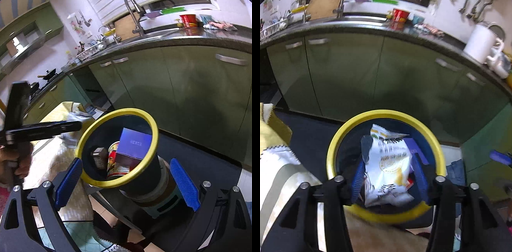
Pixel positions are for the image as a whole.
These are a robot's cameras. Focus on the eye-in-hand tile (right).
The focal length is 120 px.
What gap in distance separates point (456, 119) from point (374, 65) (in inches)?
25.27

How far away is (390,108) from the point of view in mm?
739

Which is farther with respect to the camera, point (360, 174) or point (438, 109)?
point (438, 109)

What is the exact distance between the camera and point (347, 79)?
584mm

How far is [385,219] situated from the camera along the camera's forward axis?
0.146 metres

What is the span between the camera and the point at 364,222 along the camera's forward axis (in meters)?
0.137

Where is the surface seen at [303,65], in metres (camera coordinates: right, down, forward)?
(-0.479, -0.348, 0.500)

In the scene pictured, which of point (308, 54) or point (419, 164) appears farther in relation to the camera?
point (308, 54)

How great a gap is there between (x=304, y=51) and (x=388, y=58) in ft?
1.501

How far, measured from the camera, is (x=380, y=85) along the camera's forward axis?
60.5 centimetres

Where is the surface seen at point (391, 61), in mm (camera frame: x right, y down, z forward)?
(23, -288, 482)

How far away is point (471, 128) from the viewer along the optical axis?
79.0 centimetres

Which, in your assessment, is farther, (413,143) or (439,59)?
(439,59)

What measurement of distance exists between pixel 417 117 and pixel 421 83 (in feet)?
0.922

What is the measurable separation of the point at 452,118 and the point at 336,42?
32.60 inches

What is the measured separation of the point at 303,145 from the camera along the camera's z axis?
828 mm

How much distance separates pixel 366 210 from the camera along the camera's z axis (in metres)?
0.155
